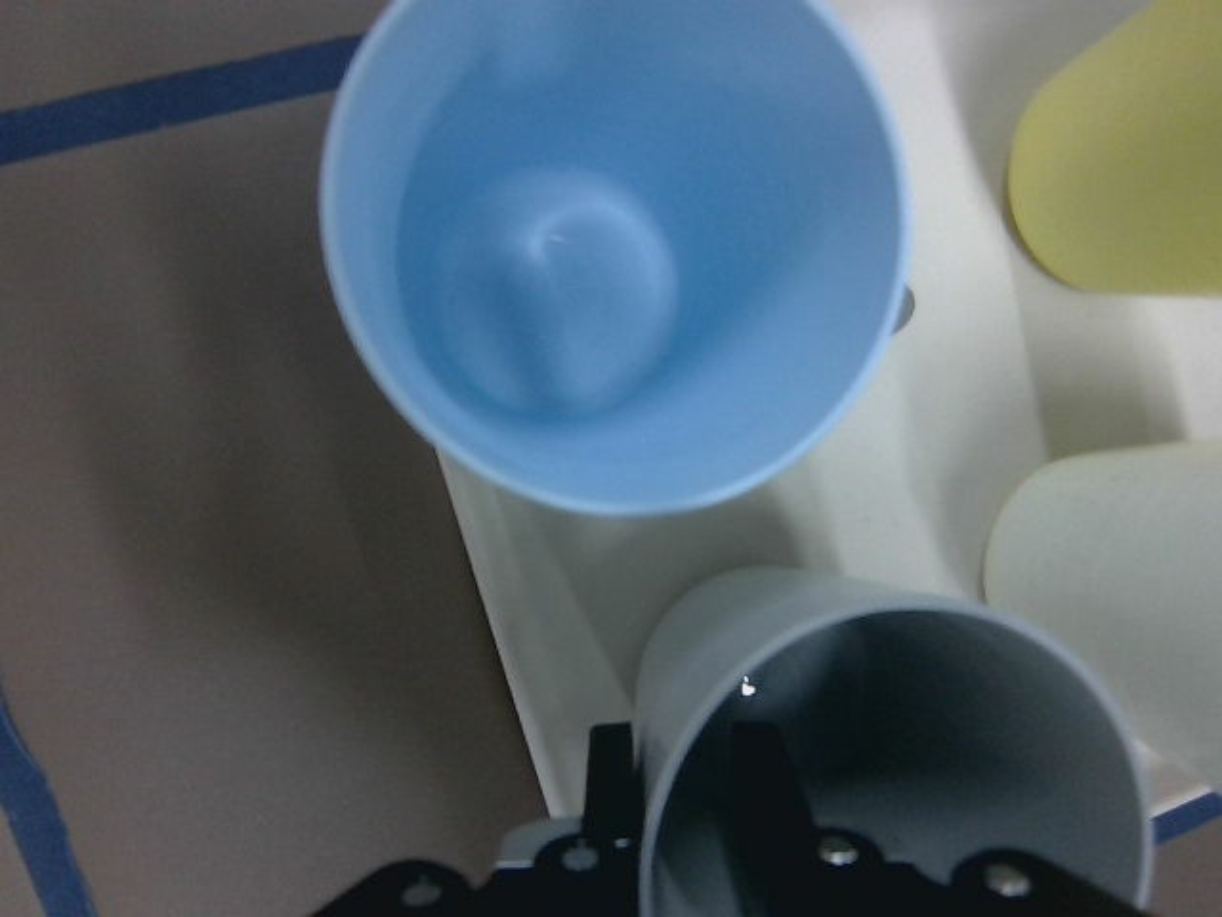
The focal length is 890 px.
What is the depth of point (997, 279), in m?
0.21
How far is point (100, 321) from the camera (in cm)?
17.6
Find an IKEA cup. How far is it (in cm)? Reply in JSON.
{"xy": [617, 218], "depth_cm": 18.6}
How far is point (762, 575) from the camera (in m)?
0.19
